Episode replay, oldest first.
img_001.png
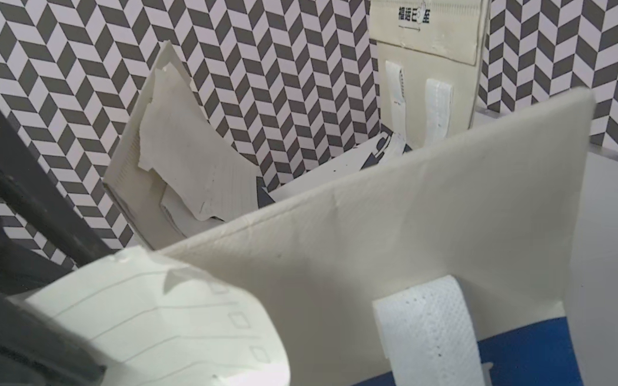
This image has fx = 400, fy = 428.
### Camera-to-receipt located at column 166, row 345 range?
93 mm

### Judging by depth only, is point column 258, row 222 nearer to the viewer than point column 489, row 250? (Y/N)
Y

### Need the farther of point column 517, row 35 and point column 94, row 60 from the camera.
Point column 517, row 35

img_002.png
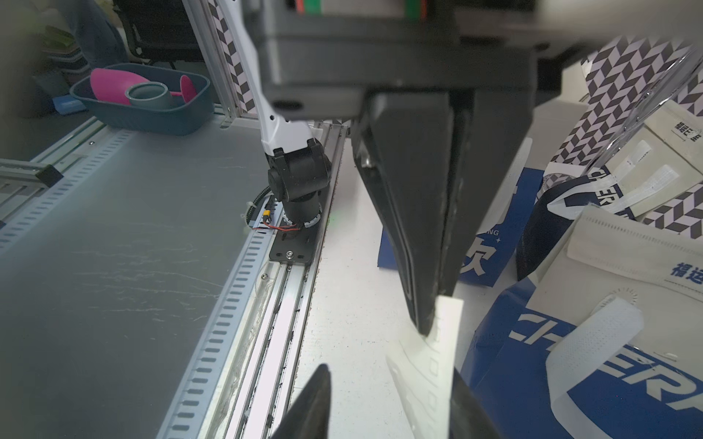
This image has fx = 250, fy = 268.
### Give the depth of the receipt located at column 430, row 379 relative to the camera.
83 mm

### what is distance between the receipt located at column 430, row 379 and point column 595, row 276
168 mm

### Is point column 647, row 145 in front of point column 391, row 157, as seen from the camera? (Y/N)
N

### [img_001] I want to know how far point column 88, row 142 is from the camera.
488 mm

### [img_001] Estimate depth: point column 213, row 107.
559 mm

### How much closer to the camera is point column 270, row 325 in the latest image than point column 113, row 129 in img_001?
144 mm

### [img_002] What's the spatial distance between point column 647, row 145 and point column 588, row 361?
262 mm

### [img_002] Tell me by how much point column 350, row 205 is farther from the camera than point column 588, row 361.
327 mm

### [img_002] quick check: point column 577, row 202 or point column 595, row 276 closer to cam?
Point column 595, row 276

